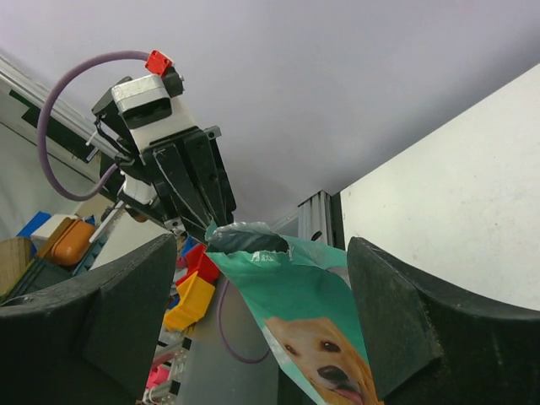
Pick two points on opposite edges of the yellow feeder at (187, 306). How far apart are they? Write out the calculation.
Real span ≈ 16.8 cm
Edge pixels: (178, 329), (200, 278)
Span in pixels = √((200 − 178)² + (329 − 278)²) = 56 px
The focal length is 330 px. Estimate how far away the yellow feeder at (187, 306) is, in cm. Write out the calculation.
Distance = focal length × real span ÷ span in pixels = 330 × 16.8 ÷ 56 = 99.0 cm
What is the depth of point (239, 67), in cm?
71.5
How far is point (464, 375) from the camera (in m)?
0.06
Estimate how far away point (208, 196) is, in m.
0.31
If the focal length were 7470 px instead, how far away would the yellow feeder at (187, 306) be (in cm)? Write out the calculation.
Distance = focal length × real span ÷ span in pixels = 7470 × 16.8 ÷ 56 = 2241.0 cm
